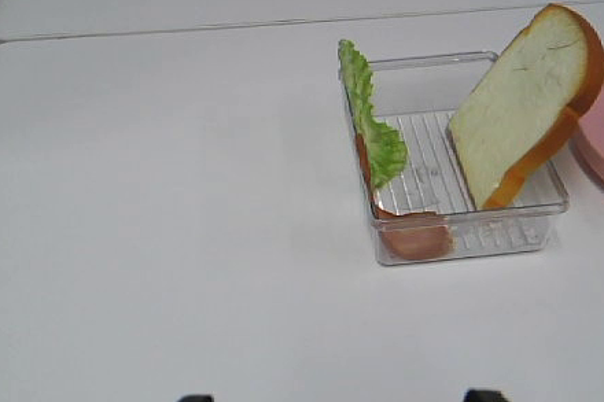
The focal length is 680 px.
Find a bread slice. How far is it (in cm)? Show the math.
Position in the image: (522, 113)
Edge pixels: (466, 182), (590, 26)
Size in the image = √((590 - 466)² + (182 - 26)²) = 199 px
Actual size ≈ 13.5 cm
Depth = focal length × actual size / size in the image = 680 × 13.5 / 199 = 46.1 cm
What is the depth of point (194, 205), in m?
0.53
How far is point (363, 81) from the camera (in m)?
0.49
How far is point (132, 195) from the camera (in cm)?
53.4
